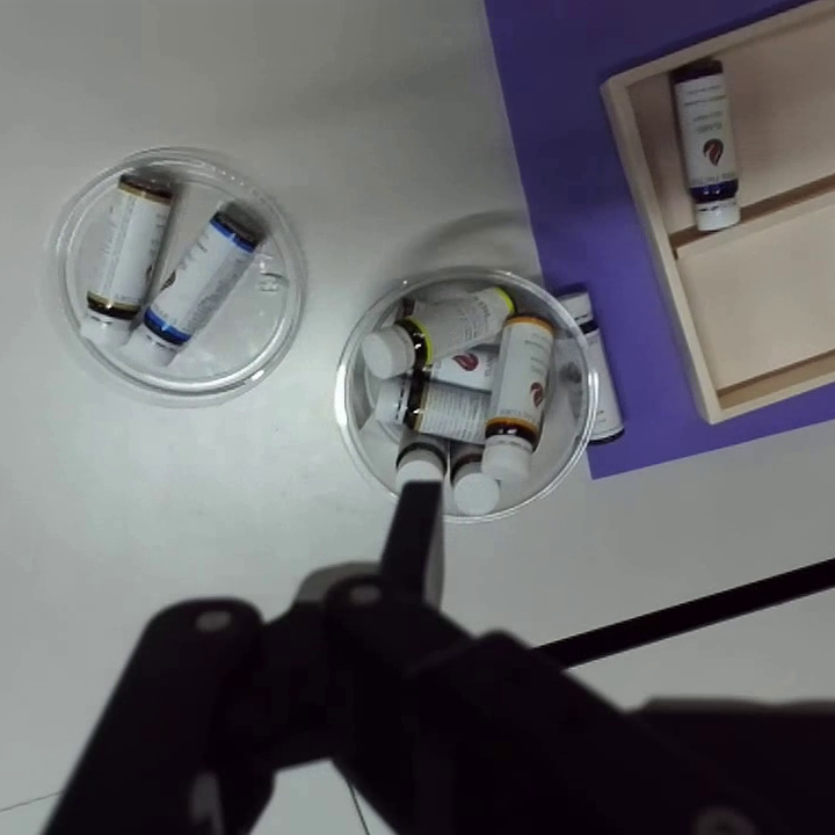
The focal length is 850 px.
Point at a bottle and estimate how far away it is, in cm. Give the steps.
Pixel: (701, 91)
Endpoints: (695, 63), (721, 228)
Size in the image = √((721 − 695)² + (228 − 63)²) = 167 px
True size ≈ 7.8 cm
Depth = focal length × true size / size in the image = 850 × 7.8 / 167 = 39.7 cm
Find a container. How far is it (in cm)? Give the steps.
Pixel: (237, 349)
Endpoints: (63, 335), (287, 223)
Size in the image = √((287 − 63)² + (335 − 223)²) = 250 px
True size ≈ 12.4 cm
Depth = focal length × true size / size in the image = 850 × 12.4 / 250 = 42.2 cm
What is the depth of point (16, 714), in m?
0.47
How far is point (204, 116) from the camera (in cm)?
40.5
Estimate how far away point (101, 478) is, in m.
0.44
